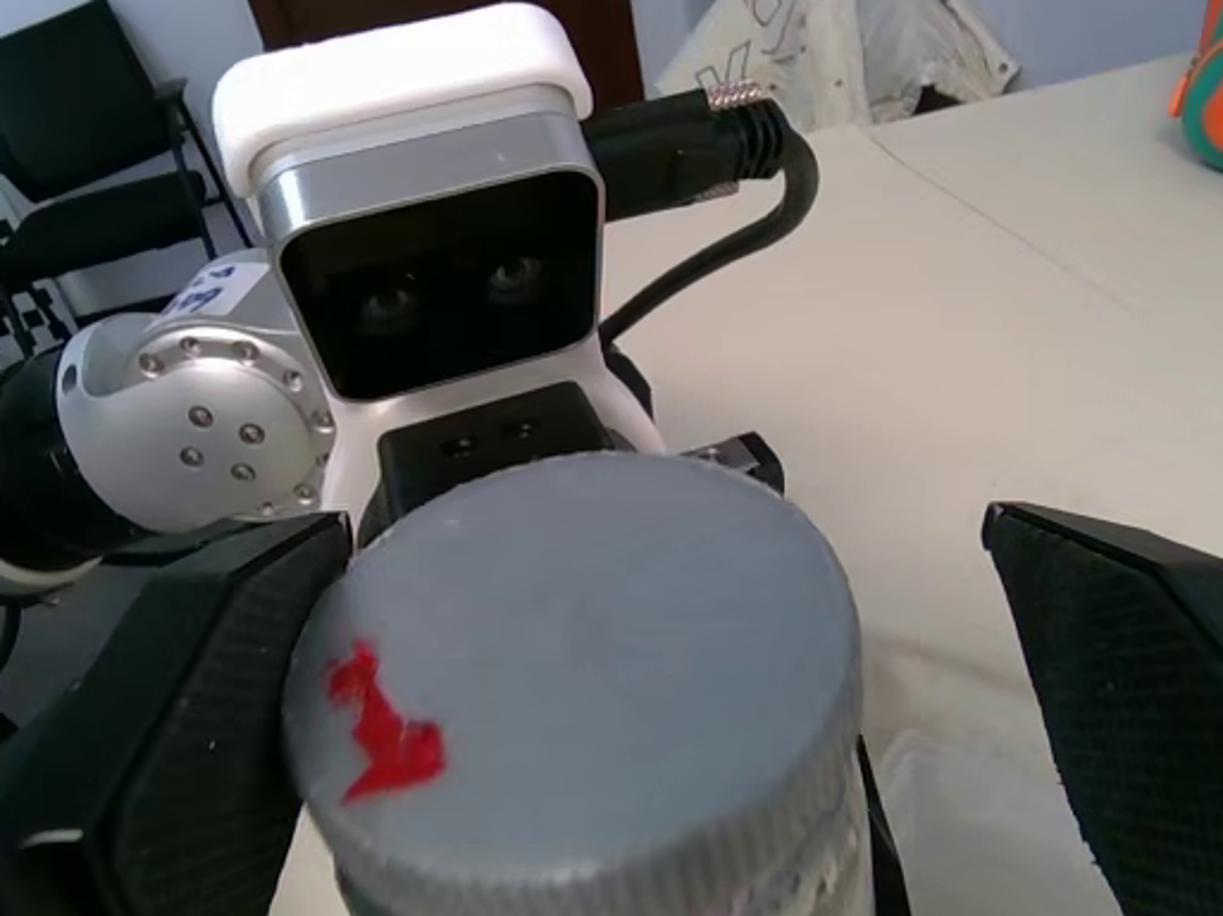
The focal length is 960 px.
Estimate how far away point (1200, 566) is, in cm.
7.5
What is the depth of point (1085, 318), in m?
0.450
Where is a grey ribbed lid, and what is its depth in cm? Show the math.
Pixel: (623, 633)
Edge pixels: (290, 745), (857, 655)
Size in the image = sqrt((857 - 290)**2 + (745 - 655)**2) = 574 px
True size ~ 4.6 cm
Depth = focal length * true size / size in the image = 960 * 4.6 / 574 = 7.7 cm
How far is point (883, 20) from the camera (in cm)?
119.0
